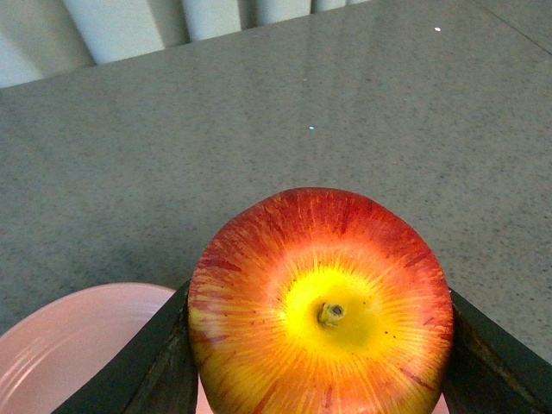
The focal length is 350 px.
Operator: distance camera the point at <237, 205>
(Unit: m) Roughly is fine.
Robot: The point at <237, 205> sits about 0.32 m away.
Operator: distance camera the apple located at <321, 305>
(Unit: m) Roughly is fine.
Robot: The apple located at <321, 305> sits about 0.08 m away.
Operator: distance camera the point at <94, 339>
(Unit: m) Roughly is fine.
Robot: The point at <94, 339> sits about 0.24 m away.
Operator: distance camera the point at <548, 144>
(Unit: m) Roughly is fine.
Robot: The point at <548, 144> sits about 0.37 m away.
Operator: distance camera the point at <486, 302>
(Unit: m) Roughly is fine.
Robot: The point at <486, 302> sits about 0.27 m away.
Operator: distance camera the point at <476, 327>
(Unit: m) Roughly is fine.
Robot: The point at <476, 327> sits about 0.07 m away.
